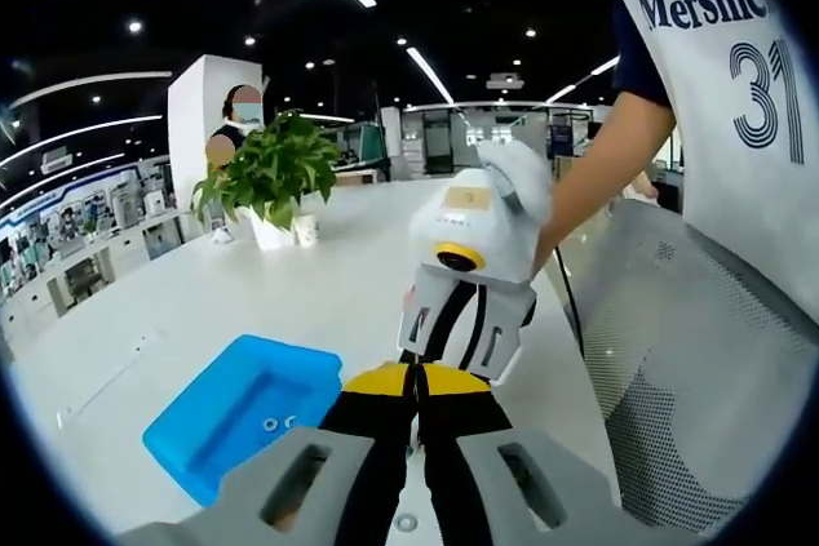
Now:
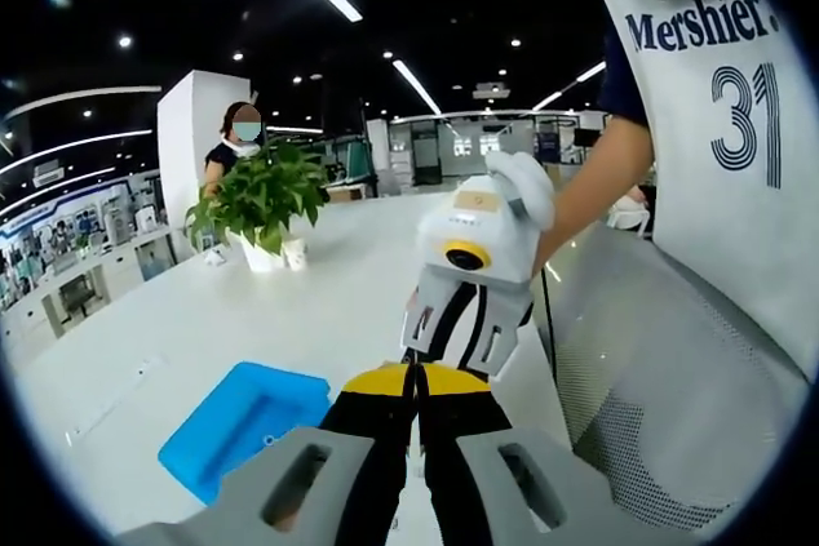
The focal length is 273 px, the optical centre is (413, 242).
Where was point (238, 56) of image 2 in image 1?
[250, 41]
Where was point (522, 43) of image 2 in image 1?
[537, 33]
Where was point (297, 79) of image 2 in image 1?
[310, 64]
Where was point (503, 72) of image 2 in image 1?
[517, 63]
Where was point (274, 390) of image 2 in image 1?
[279, 366]
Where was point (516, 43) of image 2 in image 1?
[530, 33]
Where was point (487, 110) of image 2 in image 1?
[501, 101]
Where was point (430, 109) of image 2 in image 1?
[443, 97]
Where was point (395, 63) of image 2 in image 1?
[409, 51]
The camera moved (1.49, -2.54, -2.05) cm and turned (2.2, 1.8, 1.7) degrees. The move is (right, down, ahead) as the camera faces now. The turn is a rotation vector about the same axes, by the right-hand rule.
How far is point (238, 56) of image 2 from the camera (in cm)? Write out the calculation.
Match in image 1: (250, 41)
Lens distortion: too large to triangulate
Estimated depth: about 233.0 cm
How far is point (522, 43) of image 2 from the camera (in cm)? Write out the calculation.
Match in image 1: (537, 33)
Lens distortion: too large to triangulate
Estimated depth: about 297.1 cm
